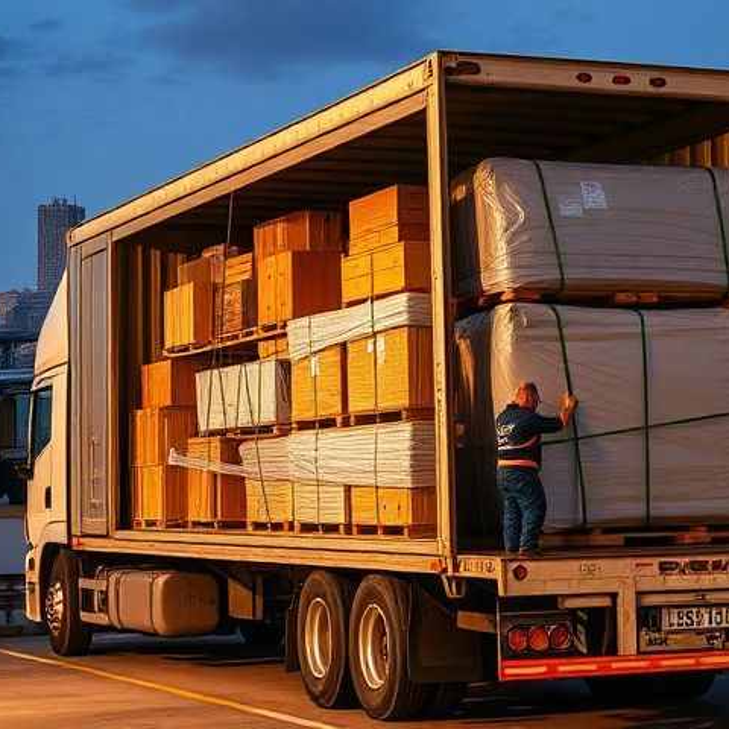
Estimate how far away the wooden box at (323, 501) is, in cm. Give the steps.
Opposite edges: (293, 504), (347, 503)
Real size ≈ 37.7 cm
Size in pixels = √((347 - 293)² + (504 - 503)²) = 54 px
Focal length ≈ 1940 px
Distance = focal length × real size / size in pixels = 1940 × 37.7 / 54 = 1354.4 cm
